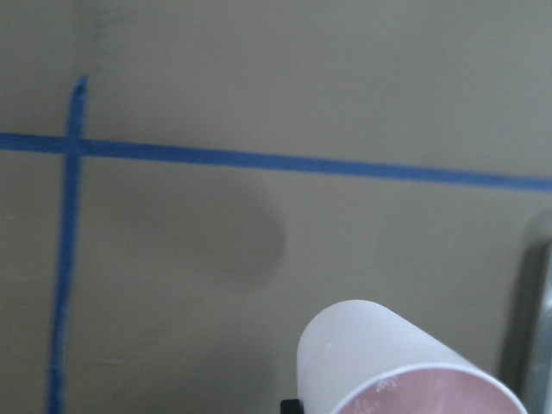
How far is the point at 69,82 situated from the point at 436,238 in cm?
26.8

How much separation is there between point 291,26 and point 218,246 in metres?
0.151

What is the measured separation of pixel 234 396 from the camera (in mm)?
279

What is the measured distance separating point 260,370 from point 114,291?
11.3 cm

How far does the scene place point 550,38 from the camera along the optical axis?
300mm

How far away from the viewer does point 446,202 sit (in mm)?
297

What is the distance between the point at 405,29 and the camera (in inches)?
10.90

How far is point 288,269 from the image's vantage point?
277 millimetres

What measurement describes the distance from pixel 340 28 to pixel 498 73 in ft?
0.414

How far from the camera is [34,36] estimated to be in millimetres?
232

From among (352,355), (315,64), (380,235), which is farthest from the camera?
(380,235)

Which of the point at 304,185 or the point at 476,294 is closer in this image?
the point at 304,185

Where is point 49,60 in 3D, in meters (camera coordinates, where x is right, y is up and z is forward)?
(-0.133, 0.087, 0.235)

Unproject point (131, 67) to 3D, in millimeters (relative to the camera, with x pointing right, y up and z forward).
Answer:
(-88, 86, 245)

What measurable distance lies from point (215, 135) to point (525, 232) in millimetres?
250

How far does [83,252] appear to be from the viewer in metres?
0.249

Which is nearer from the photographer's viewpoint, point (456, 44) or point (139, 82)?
point (139, 82)

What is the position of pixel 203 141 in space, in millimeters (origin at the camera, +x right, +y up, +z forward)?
(-47, 43, 258)

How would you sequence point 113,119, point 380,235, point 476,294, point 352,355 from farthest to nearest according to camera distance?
point 476,294
point 380,235
point 113,119
point 352,355

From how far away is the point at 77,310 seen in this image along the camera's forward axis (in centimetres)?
25.2

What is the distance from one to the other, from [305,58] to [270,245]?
12.7 centimetres

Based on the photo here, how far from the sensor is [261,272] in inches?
10.78

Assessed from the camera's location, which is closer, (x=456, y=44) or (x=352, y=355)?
(x=352, y=355)
